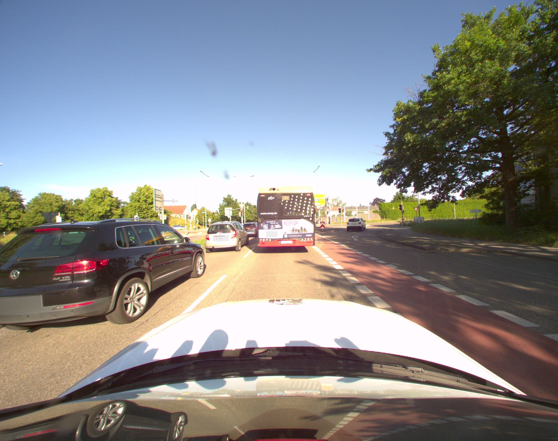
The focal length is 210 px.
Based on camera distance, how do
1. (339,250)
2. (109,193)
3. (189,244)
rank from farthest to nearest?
(109,193) > (339,250) > (189,244)

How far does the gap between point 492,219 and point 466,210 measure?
67310mm

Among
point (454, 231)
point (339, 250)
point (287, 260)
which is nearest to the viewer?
point (287, 260)

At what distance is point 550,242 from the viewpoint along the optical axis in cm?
887

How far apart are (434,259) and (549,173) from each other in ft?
46.0

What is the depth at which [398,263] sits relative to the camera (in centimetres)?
720

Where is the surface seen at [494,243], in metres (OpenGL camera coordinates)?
(9.88, -1.14, -9.77)

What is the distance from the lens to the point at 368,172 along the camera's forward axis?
1450 centimetres

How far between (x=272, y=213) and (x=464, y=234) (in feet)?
40.5

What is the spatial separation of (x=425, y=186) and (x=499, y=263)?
13.2 m

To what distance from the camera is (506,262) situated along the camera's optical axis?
22.1 feet

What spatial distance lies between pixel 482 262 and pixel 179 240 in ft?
31.3

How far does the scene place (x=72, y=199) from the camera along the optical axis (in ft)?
196

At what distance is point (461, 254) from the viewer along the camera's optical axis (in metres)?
8.39

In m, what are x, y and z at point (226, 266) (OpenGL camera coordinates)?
(-1.94, -1.60, -7.13)

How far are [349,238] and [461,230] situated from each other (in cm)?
696

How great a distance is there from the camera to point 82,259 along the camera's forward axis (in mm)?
2831

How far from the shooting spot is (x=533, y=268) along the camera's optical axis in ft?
19.5

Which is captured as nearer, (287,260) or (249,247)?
(287,260)

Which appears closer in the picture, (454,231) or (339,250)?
(339,250)

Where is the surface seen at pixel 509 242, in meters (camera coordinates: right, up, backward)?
(10.70, -1.10, -9.86)

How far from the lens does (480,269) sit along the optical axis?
6.25m

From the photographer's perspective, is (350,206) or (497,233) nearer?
(497,233)
